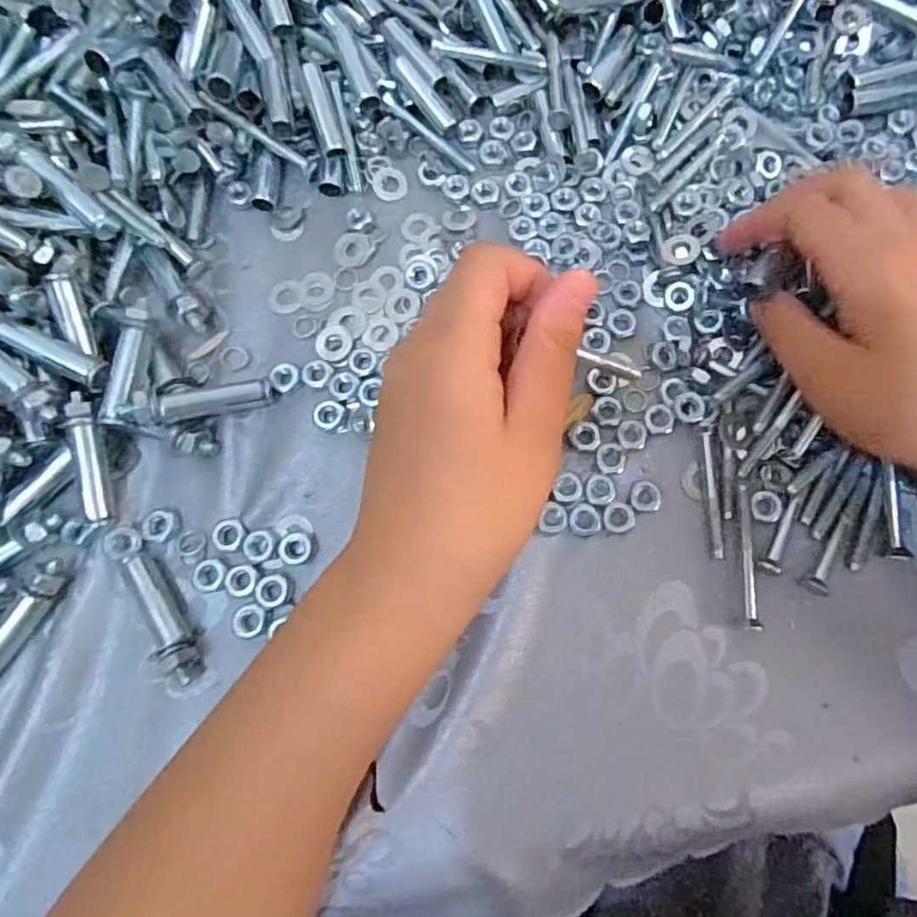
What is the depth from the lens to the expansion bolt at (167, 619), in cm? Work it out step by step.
Opposite edges: (139, 551), (191, 683)
True span across the line of sight ≈ 5.6 cm
Apparent span = sqrt((191 - 139)^2 + (683 - 551)^2) = 142 px
Focal length ≈ 610 px
Distance = focal length * true span / apparent span = 610 * 5.6 / 142 = 24.1 cm
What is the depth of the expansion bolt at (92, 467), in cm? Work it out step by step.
Opposite edges: (76, 392), (104, 526)
True span across the line of sight ≈ 5.5 cm
Apparent span = sqrt((104 - 76)^2 + (526 - 392)^2) = 137 px
Distance = focal length * true span / apparent span = 610 * 5.5 / 137 = 24.5 cm
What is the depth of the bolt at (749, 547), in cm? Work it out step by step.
Opposite edges: (741, 483), (753, 629)
True span across the line of sight ≈ 5.9 cm
Apparent span = sqrt((753 - 741)^2 + (629 - 483)^2) = 146 px
Distance = focal length * true span / apparent span = 610 * 5.9 / 146 = 24.7 cm
